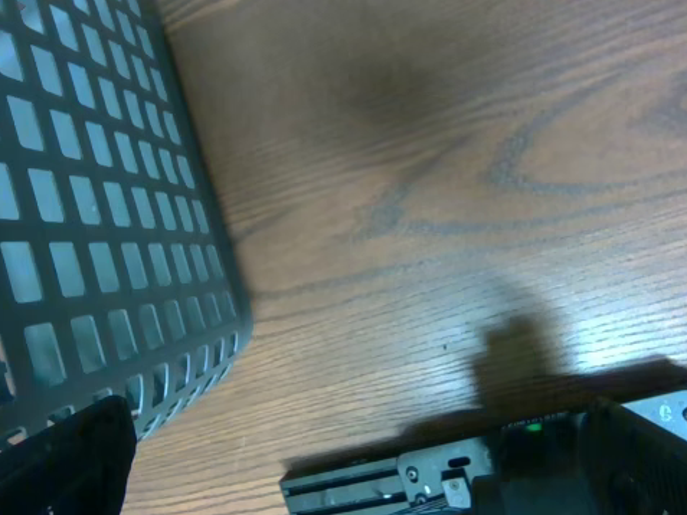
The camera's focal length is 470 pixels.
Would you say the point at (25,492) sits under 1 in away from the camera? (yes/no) No.
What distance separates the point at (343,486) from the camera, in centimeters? 36.0 cm.
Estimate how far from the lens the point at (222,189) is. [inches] 15.7 in.
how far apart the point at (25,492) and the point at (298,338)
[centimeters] 32.0 cm.
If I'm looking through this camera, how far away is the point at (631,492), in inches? 3.1 in.
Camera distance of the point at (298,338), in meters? 0.386 m.
